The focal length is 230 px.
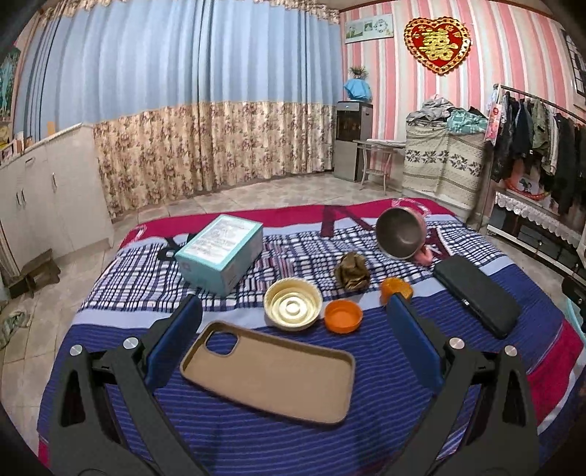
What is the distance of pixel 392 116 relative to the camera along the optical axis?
228.4 cm

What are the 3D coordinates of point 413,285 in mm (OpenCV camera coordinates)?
(161, 70, 268)

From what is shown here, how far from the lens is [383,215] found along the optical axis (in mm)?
326

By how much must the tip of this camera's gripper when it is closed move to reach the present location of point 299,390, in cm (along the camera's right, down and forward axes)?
(0.6, 9.6, 2.4)

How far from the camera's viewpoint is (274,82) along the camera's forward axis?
83.76 inches

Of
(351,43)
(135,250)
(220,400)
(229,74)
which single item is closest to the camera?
(220,400)

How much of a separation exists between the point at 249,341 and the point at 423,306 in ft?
0.660

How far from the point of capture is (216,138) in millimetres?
2052

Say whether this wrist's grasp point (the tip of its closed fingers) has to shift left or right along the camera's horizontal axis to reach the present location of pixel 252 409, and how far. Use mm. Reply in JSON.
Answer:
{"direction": "left", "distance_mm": 31}

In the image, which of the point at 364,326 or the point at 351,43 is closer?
the point at 364,326

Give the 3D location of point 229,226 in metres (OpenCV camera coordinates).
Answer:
(-0.086, -0.009, 0.300)

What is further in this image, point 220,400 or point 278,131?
point 278,131

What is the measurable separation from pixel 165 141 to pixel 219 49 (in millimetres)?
1077

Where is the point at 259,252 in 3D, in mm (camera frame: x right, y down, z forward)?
(-47, 27, 321)

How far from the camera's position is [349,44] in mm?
2256

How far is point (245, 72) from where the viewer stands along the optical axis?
1.899 m

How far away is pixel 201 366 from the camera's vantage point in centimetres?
16.9

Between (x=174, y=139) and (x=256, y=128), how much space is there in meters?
0.907

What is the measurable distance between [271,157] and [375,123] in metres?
1.395

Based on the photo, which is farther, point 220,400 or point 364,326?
point 364,326

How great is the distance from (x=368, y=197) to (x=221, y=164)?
154.5 cm

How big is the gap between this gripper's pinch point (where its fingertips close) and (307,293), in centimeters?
11.9

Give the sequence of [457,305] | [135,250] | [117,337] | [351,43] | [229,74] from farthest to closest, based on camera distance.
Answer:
[351,43] → [229,74] → [135,250] → [457,305] → [117,337]

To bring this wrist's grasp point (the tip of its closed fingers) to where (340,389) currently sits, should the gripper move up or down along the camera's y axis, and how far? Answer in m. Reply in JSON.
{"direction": "down", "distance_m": 0.094}

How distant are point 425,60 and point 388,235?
8.773 feet

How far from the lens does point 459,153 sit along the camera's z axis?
4.745 feet

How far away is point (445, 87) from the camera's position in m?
1.603
